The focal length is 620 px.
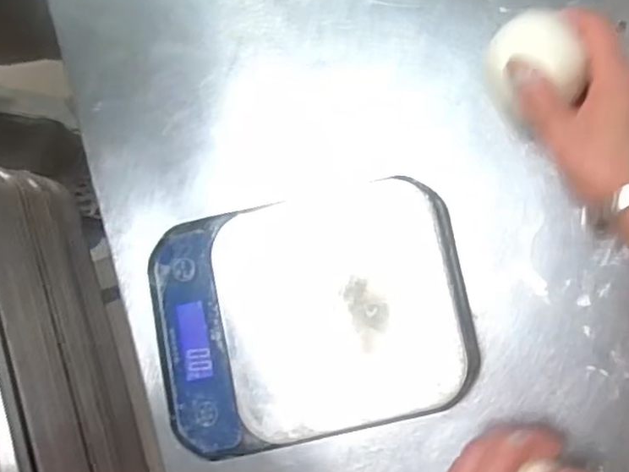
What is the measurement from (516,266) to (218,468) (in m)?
0.243

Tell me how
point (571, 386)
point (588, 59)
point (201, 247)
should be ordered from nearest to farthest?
1. point (588, 59)
2. point (571, 386)
3. point (201, 247)

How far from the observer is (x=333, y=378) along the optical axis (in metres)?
0.409

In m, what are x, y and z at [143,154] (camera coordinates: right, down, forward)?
(-0.117, -0.061, 0.482)

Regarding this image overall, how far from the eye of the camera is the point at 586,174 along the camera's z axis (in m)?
0.301

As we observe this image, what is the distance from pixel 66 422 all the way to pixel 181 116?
213mm

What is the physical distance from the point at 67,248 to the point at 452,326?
11.26 inches

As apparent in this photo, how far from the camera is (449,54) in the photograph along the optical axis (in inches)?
16.91

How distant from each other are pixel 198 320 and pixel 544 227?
0.797ft

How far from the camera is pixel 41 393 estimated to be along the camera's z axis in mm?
429

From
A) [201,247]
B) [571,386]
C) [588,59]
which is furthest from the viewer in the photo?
[201,247]

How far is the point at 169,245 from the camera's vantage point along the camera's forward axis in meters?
0.458

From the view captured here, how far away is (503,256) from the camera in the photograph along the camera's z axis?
0.417m

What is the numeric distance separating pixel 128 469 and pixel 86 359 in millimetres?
80

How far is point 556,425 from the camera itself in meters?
0.399

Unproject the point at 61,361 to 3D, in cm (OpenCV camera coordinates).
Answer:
(-15.5, 7.8, 45.5)

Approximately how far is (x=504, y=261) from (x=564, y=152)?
0.419 ft

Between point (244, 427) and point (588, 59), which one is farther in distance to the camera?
point (244, 427)

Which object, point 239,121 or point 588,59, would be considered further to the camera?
point 239,121

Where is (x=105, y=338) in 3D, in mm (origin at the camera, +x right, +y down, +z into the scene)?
(-144, 72, 504)

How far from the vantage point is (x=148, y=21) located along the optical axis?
0.486m

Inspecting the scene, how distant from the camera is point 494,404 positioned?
41.3cm
